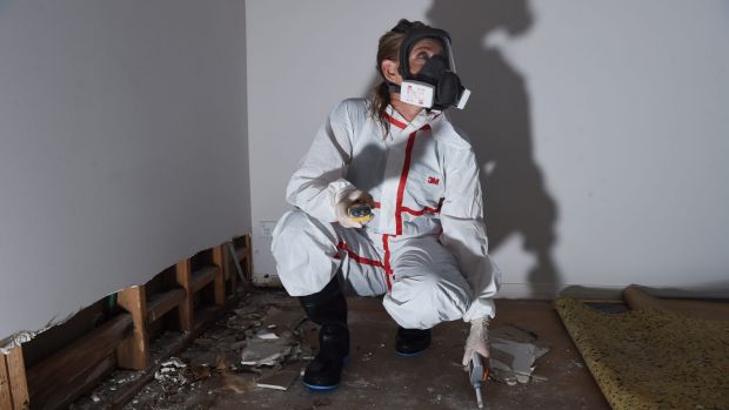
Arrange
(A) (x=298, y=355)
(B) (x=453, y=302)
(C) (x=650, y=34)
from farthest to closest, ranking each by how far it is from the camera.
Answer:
(C) (x=650, y=34), (A) (x=298, y=355), (B) (x=453, y=302)

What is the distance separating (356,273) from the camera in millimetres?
1563

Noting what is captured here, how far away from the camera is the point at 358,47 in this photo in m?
2.17

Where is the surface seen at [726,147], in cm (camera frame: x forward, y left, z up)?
(209, -151, 24)

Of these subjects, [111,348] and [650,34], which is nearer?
[111,348]

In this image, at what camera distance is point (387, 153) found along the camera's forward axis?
5.19 ft

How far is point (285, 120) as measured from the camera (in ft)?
7.41

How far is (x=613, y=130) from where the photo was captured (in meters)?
2.12

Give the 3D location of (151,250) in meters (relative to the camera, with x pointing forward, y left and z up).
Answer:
(1.59, 0.68, -0.15)

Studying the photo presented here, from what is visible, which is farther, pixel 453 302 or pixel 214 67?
pixel 214 67

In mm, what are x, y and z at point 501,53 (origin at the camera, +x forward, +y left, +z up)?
(2111, -580, 642)

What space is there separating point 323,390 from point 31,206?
2.98 ft

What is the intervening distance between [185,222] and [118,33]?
674 millimetres

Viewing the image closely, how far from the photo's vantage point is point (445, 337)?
1.85 meters

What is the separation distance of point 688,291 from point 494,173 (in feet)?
3.30

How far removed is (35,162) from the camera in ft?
3.72

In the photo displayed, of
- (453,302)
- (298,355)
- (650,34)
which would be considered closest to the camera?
(453,302)

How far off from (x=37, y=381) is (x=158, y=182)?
650mm

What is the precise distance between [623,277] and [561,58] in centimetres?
101

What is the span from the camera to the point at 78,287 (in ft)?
4.21

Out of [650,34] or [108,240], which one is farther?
[650,34]

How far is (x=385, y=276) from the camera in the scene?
62.9 inches

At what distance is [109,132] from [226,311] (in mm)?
991
